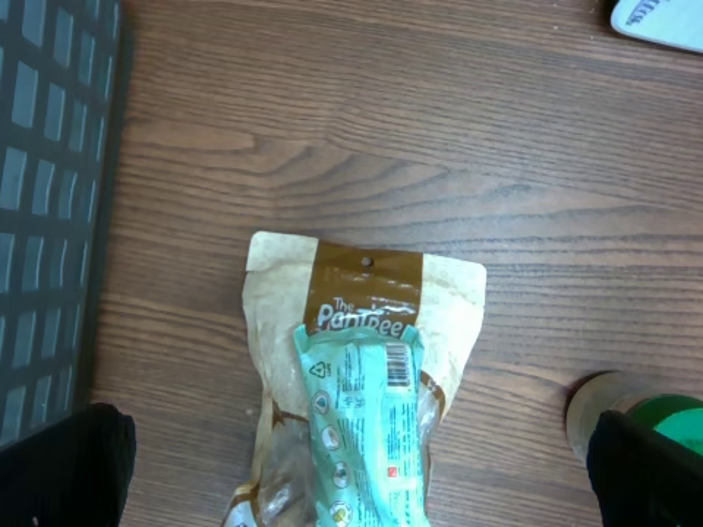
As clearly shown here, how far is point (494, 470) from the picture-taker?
0.31m

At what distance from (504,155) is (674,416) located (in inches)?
7.02

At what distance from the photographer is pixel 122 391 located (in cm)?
31.8

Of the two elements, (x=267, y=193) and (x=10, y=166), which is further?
(x=267, y=193)

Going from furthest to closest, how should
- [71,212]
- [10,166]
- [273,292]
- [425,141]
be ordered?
[425,141], [273,292], [71,212], [10,166]

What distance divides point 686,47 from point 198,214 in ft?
1.10

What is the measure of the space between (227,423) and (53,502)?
0.25 metres

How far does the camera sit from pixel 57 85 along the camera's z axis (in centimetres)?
22.3

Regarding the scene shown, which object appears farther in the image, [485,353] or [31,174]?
[485,353]

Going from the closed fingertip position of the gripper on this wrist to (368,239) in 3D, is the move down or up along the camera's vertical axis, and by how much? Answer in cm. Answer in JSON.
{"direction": "up", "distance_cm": 5.0}

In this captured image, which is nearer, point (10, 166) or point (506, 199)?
point (10, 166)

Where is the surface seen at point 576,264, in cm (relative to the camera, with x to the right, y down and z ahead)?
(14.8, 0.1, 31.1)

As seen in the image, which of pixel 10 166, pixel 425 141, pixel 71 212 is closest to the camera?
pixel 10 166

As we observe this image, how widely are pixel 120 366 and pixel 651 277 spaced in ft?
1.17

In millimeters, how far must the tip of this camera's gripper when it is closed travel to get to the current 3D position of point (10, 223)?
187

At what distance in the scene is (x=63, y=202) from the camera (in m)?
0.24

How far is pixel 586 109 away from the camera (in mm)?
313

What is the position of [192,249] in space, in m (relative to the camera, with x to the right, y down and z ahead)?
(-0.106, -0.009, 0.318)

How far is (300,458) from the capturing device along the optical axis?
10.24 inches

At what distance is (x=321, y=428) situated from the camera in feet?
0.81

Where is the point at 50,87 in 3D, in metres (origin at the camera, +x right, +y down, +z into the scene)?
(-0.138, -0.081, 0.218)

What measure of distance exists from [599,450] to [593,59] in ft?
0.99

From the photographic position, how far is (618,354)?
30.9 centimetres

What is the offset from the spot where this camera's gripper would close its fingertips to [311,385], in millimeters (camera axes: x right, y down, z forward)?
(-21, 31, 158)

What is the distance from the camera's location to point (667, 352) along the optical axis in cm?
30.8

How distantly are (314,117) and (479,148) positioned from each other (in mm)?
112

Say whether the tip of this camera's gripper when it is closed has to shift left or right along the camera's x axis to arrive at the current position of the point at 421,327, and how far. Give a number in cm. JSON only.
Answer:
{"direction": "right", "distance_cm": 4.3}
